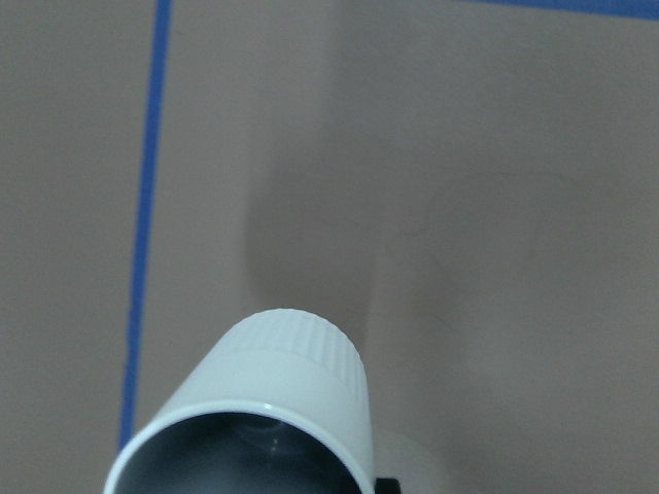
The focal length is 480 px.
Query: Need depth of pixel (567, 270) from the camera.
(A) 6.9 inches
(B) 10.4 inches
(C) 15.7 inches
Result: (B)
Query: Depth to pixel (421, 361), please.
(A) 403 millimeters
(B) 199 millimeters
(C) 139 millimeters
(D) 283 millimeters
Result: (D)
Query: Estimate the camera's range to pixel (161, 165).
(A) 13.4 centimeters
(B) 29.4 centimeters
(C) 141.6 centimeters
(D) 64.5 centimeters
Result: (B)
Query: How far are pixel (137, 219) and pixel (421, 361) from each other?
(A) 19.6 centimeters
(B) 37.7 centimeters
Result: (A)
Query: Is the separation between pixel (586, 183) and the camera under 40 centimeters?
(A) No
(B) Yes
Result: (B)
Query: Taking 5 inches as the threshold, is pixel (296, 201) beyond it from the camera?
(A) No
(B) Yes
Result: (B)
